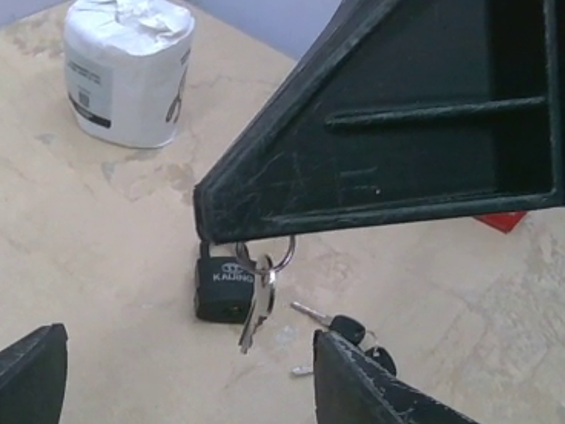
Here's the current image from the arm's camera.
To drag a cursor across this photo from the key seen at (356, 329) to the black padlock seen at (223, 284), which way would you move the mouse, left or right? Left.
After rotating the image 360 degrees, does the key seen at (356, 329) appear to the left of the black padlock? No.
